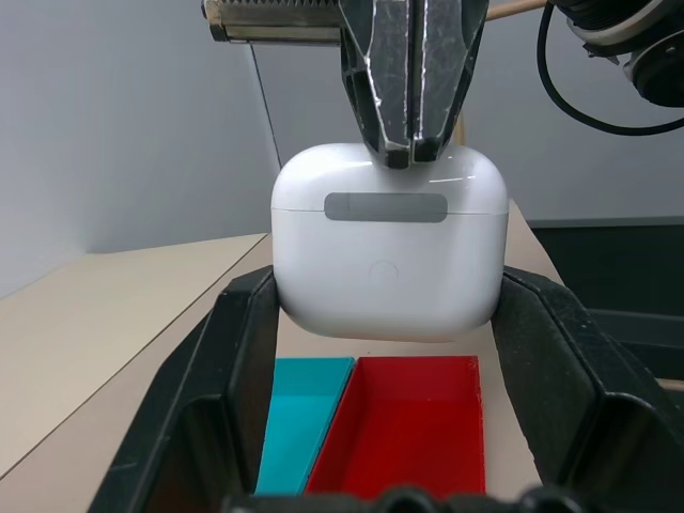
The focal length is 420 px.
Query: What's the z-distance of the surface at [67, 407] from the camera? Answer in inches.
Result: 13.2
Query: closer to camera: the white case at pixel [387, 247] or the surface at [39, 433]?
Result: white case at pixel [387, 247]
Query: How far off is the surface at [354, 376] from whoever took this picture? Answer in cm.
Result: 24.0
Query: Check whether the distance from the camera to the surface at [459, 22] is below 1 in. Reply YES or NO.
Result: NO
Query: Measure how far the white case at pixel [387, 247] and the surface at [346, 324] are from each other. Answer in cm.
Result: 1.9
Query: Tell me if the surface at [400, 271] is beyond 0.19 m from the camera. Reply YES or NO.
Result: NO
